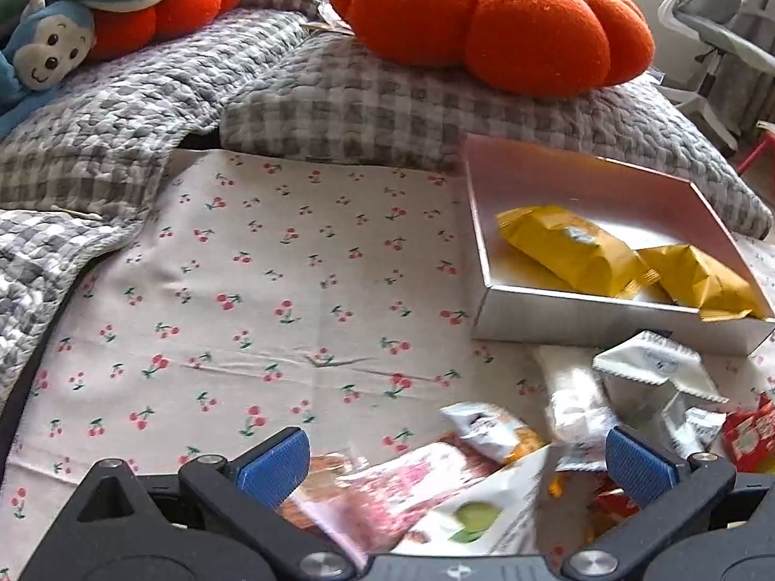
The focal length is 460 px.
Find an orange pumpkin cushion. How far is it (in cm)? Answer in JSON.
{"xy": [530, 25], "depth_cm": 33.2}
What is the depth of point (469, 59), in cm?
36.3
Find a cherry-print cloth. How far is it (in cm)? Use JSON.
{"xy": [277, 295], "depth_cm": 29.0}
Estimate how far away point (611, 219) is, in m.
0.418
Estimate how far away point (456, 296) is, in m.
0.318
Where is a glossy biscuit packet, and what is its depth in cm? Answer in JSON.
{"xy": [582, 253], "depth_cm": 31.1}
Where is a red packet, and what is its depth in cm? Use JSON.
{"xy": [753, 437], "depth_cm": 25.0}
